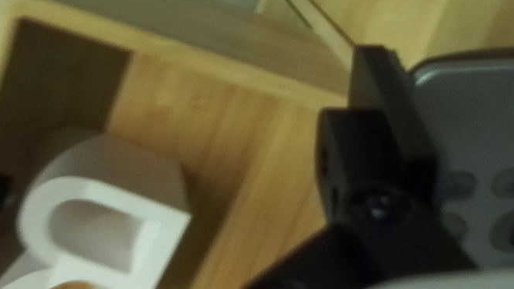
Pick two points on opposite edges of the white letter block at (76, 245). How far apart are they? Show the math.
True span: about 5.3 cm
Edges: (16, 214), (156, 287)
Apparent span = sqrt((156 - 16)^2 + (287 - 214)^2) = 158 px
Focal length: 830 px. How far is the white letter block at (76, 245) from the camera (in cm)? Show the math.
Depth = focal length * true span / apparent span = 830 * 5.3 / 158 = 27.8 cm
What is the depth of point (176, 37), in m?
0.230
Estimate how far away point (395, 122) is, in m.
0.128
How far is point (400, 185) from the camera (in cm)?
12.0
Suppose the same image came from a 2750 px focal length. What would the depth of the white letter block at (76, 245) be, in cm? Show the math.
Depth = focal length * true span / apparent span = 2750 * 5.3 / 158 = 92.2 cm
